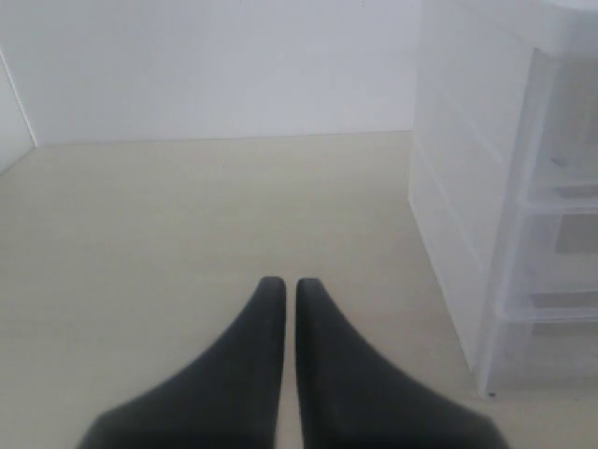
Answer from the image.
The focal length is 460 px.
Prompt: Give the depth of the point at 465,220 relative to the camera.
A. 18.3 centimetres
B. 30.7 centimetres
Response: B. 30.7 centimetres

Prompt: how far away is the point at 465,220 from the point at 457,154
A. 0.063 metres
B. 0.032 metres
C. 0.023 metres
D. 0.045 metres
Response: D. 0.045 metres

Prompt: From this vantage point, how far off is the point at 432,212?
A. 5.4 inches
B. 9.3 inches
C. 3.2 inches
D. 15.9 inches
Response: D. 15.9 inches

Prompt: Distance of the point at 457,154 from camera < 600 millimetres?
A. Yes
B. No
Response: A. Yes

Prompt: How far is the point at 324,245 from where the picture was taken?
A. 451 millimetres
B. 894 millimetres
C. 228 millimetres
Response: A. 451 millimetres

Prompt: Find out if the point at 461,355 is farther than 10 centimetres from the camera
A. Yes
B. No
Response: A. Yes

